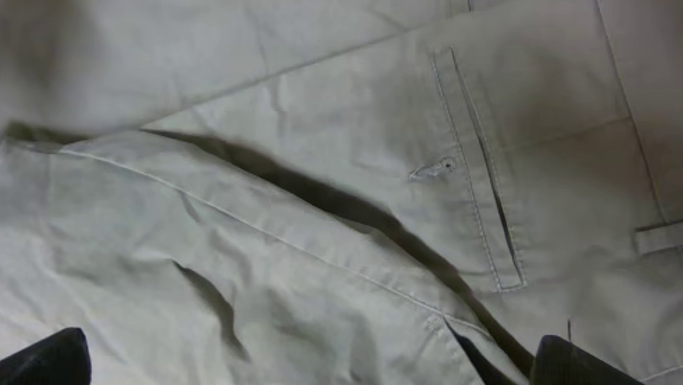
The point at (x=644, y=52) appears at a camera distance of 24.6 cm.
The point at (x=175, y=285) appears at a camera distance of 26.5 cm.
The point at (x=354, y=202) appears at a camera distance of 26.1 cm.
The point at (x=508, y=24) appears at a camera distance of 26.3 cm.
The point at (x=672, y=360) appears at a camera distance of 22.1 cm.
